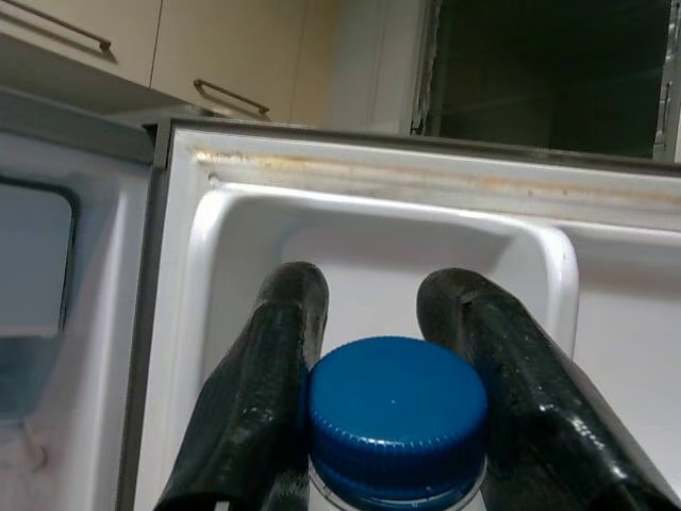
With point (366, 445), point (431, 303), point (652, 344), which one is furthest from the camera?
point (652, 344)

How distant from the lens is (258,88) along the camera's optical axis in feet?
3.30

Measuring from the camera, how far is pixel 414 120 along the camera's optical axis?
3.251 feet

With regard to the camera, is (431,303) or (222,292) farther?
(222,292)

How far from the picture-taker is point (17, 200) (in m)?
0.30

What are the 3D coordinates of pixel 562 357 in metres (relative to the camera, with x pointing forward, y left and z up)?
(0.063, -0.033, -0.016)

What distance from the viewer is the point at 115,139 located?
24.7 cm

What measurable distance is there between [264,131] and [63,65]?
0.78 m

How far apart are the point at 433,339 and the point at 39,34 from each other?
0.91 metres

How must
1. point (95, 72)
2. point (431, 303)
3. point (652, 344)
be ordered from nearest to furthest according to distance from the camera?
point (431, 303) → point (652, 344) → point (95, 72)

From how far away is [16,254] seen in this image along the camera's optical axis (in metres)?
0.30

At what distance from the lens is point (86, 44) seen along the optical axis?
77.1cm

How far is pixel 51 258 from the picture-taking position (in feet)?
1.00

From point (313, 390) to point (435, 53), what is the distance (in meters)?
1.06

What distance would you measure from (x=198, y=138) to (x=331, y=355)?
182 mm

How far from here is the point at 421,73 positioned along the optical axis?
0.99 m

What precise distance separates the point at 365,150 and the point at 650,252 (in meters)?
0.14

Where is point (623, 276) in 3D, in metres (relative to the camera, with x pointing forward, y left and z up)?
(0.199, -0.131, -0.012)

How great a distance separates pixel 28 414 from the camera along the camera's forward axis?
334 millimetres

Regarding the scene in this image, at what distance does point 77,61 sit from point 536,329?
36.56 inches

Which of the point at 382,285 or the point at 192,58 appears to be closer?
the point at 382,285

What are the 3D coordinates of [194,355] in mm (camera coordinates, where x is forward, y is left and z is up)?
(199, 67, -48)

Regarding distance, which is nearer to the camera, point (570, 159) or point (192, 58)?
point (570, 159)
